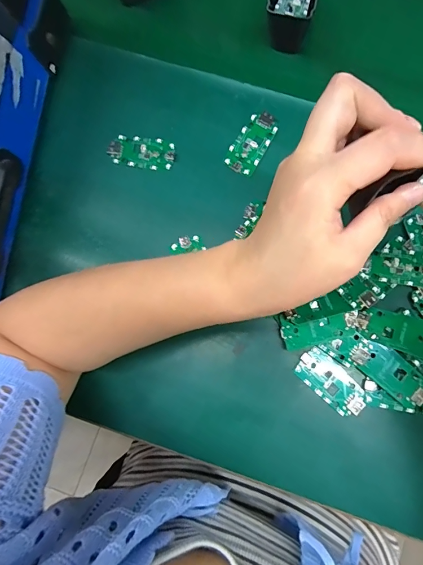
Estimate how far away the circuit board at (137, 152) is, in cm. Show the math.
Edge pixels: (106, 149), (176, 156)
Physical span ≈ 6.7 cm
Span in pixels = √((176 − 106)² + (156 − 149)²) = 70 px
Focal length ≈ 350 px
Depth = focal length × physical span ÷ span in pixels = 350 × 6.7 ÷ 70 = 33.5 cm
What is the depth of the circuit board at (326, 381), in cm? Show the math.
Edge pixels: (301, 355), (362, 410)
Physical span ≈ 7.0 cm
Span in pixels = √((362 − 301)² + (410 − 355)²) = 82 px
Depth = focal length × physical span ÷ span in pixels = 350 × 7.0 ÷ 82 = 29.9 cm
